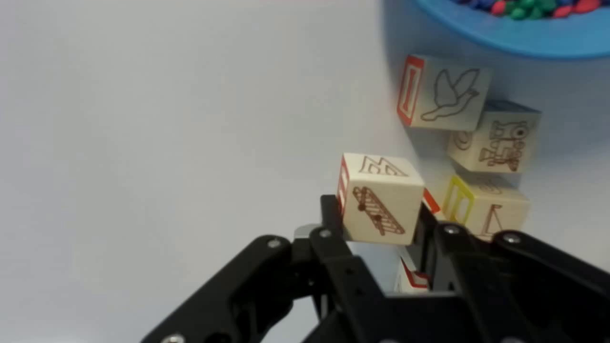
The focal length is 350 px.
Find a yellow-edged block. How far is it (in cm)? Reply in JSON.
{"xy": [491, 205], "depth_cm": 17.6}
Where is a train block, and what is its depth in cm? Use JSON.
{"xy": [498, 137], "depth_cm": 16.2}
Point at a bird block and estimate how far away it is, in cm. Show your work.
Pixel: (450, 95)
Edges: (435, 128), (449, 62)
Size in the image = √((449 − 435)² + (128 − 62)²) = 67 px
Physical size ≈ 2.9 cm
Distance = focal length × physical size / size in the image = 350 × 2.9 / 67 = 15.1 cm
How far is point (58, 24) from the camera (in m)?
0.168
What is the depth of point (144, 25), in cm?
16.7
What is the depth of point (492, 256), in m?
0.119
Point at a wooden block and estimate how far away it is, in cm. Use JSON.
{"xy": [381, 209], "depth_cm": 14.1}
